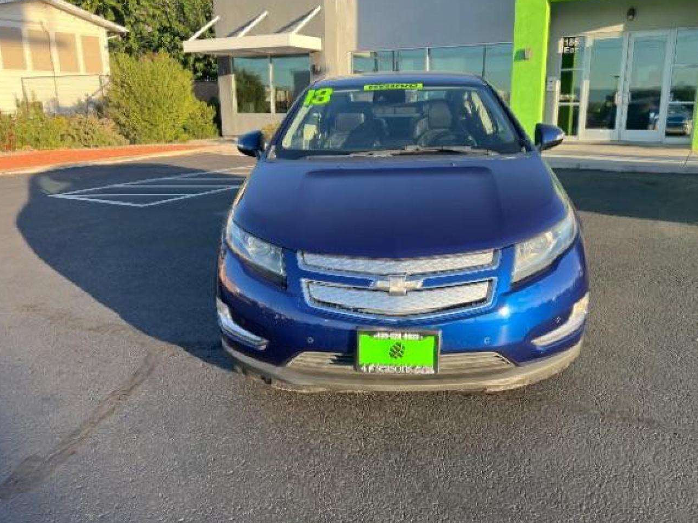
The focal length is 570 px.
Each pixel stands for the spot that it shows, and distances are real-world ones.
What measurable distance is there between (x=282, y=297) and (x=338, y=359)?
14.1 inches

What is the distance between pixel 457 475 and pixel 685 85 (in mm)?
14423

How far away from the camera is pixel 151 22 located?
1281 inches

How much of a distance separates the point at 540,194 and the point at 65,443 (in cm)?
255

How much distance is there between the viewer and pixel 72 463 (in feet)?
8.34

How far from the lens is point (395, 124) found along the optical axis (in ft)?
12.5

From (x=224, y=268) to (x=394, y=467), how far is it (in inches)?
46.9

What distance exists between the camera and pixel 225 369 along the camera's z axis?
3.31 m

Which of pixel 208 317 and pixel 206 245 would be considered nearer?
pixel 208 317

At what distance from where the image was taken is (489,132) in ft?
12.0

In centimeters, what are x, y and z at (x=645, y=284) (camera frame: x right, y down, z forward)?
(236, 18, 451)

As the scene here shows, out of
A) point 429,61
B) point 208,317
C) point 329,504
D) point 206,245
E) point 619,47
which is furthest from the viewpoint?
point 429,61

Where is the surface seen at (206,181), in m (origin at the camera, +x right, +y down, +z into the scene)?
(-2.71, -1.54, 11.07)

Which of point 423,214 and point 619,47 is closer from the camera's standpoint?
point 423,214

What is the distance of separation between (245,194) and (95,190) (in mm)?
8308

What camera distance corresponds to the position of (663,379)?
305 cm

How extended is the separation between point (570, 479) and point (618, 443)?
0.37 metres

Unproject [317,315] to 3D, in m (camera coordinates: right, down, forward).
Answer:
(-0.13, 0.22, 2.41)

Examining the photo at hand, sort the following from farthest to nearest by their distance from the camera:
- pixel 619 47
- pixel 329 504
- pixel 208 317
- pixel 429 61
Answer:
pixel 429 61
pixel 619 47
pixel 208 317
pixel 329 504

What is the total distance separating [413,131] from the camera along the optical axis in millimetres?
3758

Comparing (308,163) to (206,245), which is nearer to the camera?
(308,163)

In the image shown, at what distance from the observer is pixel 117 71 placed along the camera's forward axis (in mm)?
19201

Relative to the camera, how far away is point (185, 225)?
710 centimetres
